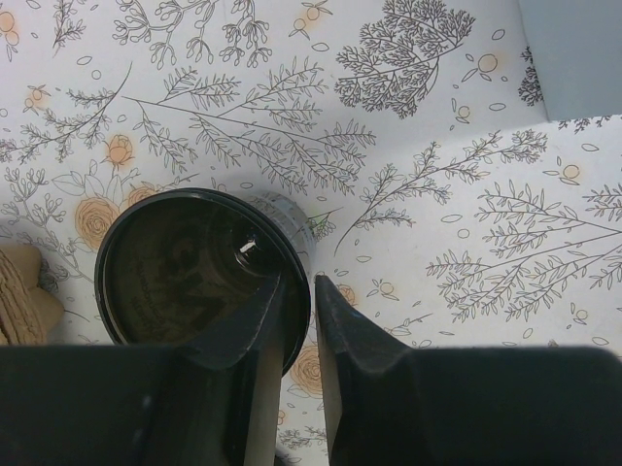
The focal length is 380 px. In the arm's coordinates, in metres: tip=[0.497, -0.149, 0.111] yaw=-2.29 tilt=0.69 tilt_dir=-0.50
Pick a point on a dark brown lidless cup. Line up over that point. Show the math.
Dark brown lidless cup: at (187, 254)
Spot straight below the gripper: (299, 282)
Gap right in the image ≈ -0.068 m
Gap up in the image ≈ -0.003 m
Image right, in the arm's axes = (cos(yaw), sin(yaw)) = (cos(-2.29), sin(-2.29)) = (-0.659, -0.752)
Image up, in the arm's axes = (-sin(yaw), cos(yaw)) = (0.752, -0.659)
Move = gap right · image right + gap up · image up = -0.068 · (-0.659, -0.752) + (-0.003) · (0.752, -0.659) = (0.043, 0.053) m
Target = tip + move = (0.497, -0.149) + (0.043, 0.053) = (0.540, -0.096) m
Distance to move = √(0.043² + 0.053²) = 0.068 m
Lined up already (within 0.02 m)? 0.068 ≥ 0.02, so no
